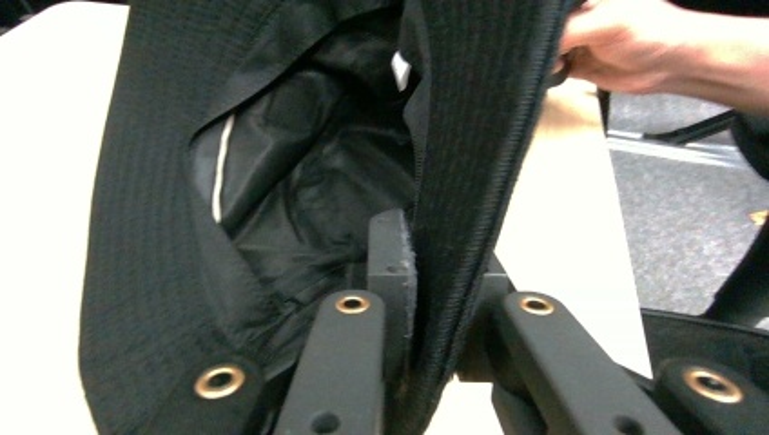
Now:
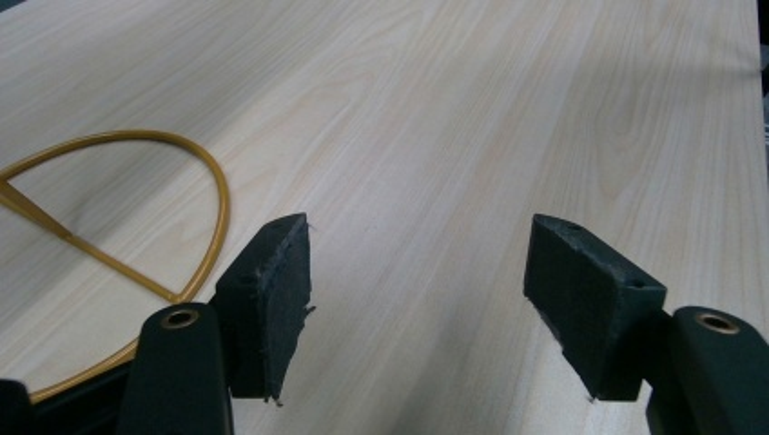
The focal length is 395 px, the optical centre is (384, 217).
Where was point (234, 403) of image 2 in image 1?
out of view
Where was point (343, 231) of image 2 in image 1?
out of view
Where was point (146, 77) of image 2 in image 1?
out of view
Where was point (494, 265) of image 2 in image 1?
out of view
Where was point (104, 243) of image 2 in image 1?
out of view
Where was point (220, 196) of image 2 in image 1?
out of view
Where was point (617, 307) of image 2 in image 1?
on the gripper
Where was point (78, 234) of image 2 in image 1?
out of view
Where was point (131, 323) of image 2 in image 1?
out of view
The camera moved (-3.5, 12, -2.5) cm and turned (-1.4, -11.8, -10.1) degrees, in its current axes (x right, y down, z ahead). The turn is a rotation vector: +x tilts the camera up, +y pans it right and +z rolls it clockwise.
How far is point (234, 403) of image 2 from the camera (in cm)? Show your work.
In image 1: out of view, so can't triangulate
Depth by eye ~ 14.8 cm
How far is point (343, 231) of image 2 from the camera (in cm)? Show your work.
In image 1: out of view, so can't triangulate
Depth by eye ~ 19.4 cm
